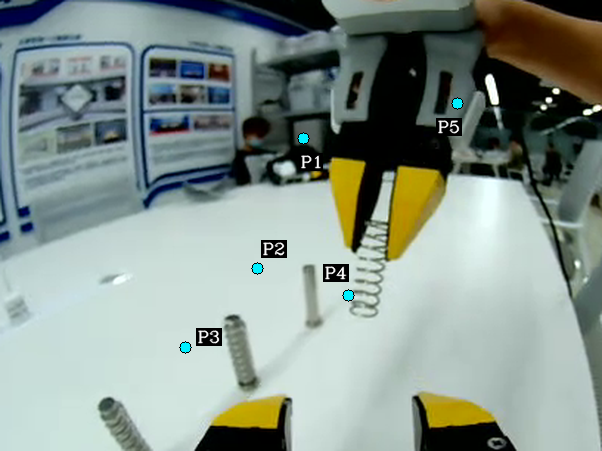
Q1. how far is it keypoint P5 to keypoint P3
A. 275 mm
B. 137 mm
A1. A

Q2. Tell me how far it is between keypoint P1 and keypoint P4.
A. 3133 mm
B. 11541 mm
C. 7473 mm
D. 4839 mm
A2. A

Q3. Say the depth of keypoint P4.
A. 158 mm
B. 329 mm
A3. B

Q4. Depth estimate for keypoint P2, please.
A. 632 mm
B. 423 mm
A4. B

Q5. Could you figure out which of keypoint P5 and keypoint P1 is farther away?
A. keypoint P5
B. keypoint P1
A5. B

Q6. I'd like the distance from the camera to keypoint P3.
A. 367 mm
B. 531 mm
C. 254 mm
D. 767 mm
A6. C

